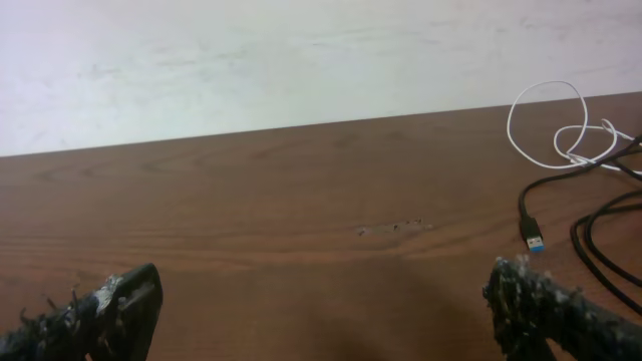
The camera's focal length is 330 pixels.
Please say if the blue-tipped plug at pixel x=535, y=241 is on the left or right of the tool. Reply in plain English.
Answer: To line up with the blue-tipped plug at pixel x=535, y=241, the gripper must shift right.
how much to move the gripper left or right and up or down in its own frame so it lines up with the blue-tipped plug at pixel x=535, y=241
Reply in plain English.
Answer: In the gripper frame, pointing the fingers straight at the blue-tipped plug at pixel x=535, y=241 calls for a shift of 208 mm right and 112 mm down.
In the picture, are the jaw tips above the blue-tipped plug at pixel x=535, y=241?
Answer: No.
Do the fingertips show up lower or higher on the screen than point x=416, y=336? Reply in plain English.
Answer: In the picture, the fingertips appear higher than point x=416, y=336.
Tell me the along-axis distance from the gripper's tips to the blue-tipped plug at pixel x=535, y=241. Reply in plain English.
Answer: The fingertips would draw level with the blue-tipped plug at pixel x=535, y=241 after a forward move of 188 mm.
